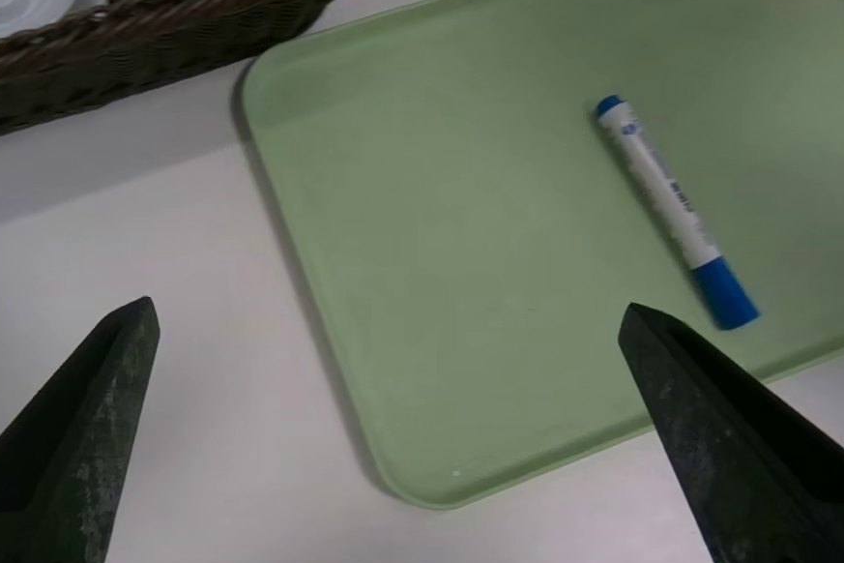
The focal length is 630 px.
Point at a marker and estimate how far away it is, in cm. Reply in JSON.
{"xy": [676, 212], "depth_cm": 33.6}
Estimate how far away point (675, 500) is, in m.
0.324
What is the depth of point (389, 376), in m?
0.330
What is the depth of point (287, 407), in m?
0.327
